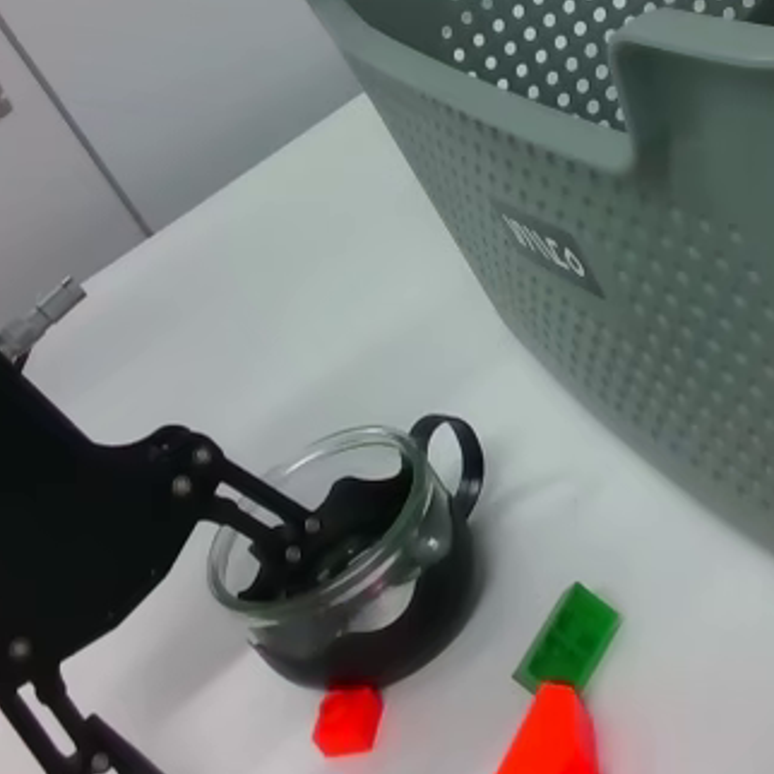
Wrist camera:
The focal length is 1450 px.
Across, is the tiny red square block at [347, 719] bigger than 4 cm? -> no
